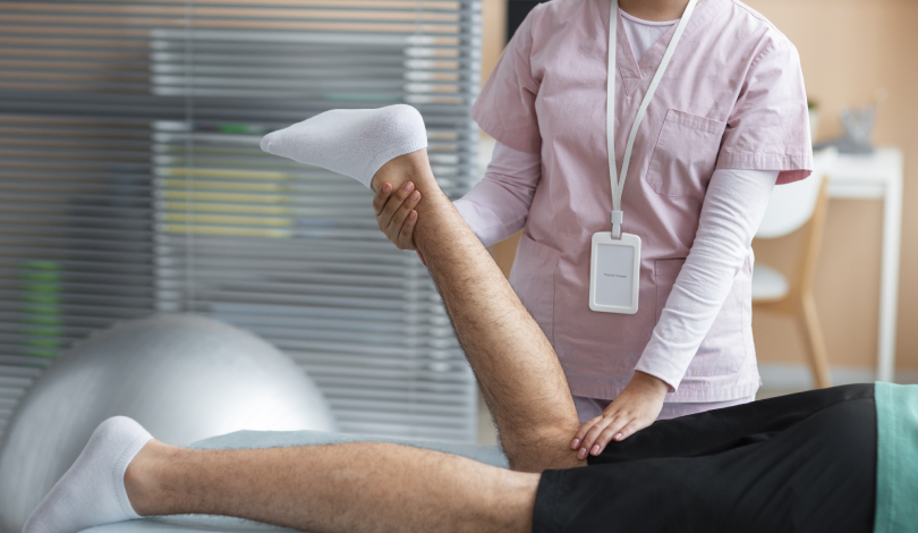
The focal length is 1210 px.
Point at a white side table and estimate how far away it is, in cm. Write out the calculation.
Location: (889, 191)
Edge pixels: (870, 154), (893, 377)
Size in the image = sqrt((893 - 870)^2 + (377 - 154)^2) = 224 px
Physical size: about 64.8 cm
Distance = focal length * physical size / size in the image = 1210 * 64.8 / 224 = 350.0 cm
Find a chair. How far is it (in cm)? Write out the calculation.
Location: (800, 282)
Edge pixels: (814, 155), (816, 385)
Size in the image = sqrt((816 - 814)^2 + (385 - 155)^2) = 230 px
Physical size: about 64.9 cm
Distance = focal length * physical size / size in the image = 1210 * 64.9 / 230 = 341.4 cm
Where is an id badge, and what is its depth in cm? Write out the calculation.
Location: (614, 273)
Edge pixels: (613, 312), (621, 234)
Size in the image = sqrt((621 - 613)^2 + (312 - 234)^2) = 78 px
Physical size: about 12.9 cm
Distance = focal length * physical size / size in the image = 1210 * 12.9 / 78 = 200.1 cm
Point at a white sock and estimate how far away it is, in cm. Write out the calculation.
Location: (351, 140)
Edge pixels: (262, 147), (426, 132)
Size in the image = sqrt((426 - 262)^2 + (147 - 132)^2) = 165 px
Physical size: about 27.4 cm
Distance = focal length * physical size / size in the image = 1210 * 27.4 / 165 = 200.9 cm
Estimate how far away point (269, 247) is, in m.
3.099
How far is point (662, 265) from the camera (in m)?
1.973
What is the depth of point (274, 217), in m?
3.089
